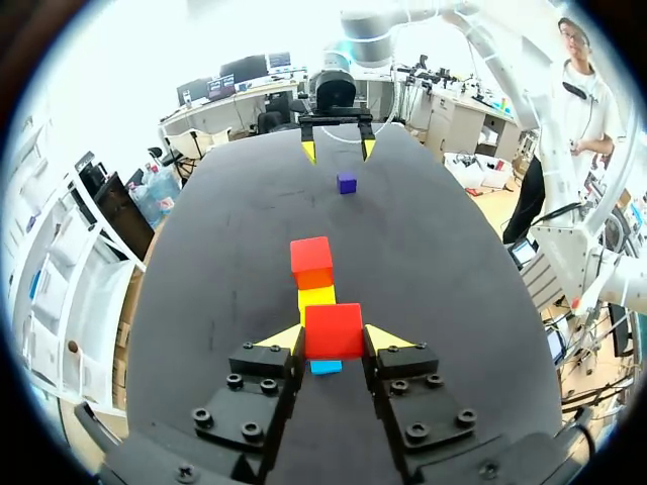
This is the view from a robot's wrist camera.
Question: Which sits closer to the camera, the top red cube @ (310, 258) or the purple cube @ (347, 181), in this frame?
Answer: the top red cube

Question: Could you tell me the width of the top red cube @ (310, 258)?
Answer: 30 mm

Question: Quick one: depth of the blue cube @ (319, 368)?
Answer: 186 mm

